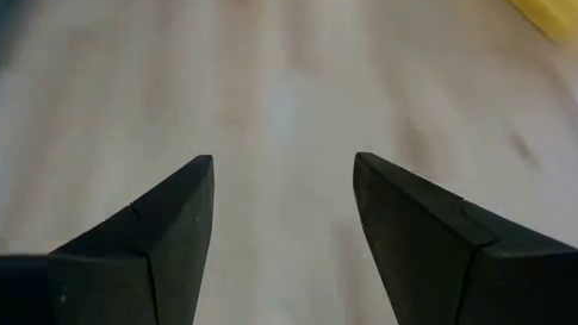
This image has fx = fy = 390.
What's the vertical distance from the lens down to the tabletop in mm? 247mm
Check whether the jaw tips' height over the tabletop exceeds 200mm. no
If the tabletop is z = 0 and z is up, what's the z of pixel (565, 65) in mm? 0mm
